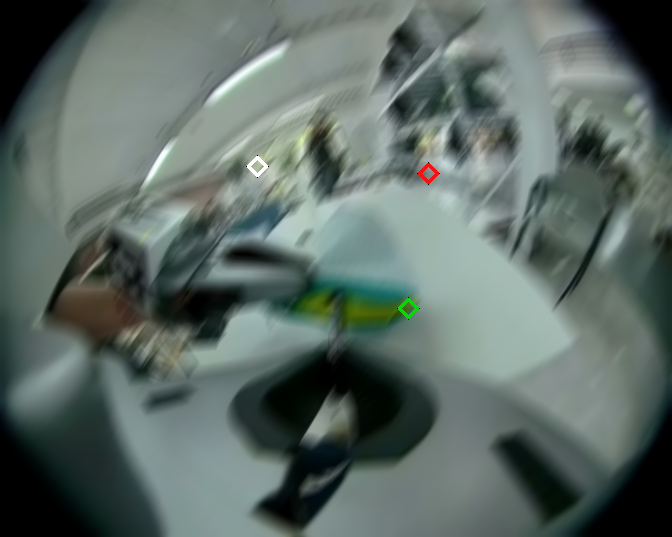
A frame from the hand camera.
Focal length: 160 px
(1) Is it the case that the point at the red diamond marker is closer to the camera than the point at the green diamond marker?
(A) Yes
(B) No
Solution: B
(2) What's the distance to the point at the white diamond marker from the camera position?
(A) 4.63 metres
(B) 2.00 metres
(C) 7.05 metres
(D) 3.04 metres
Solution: A
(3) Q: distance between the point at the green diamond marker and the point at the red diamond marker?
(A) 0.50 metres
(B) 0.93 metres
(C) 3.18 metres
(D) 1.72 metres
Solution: C
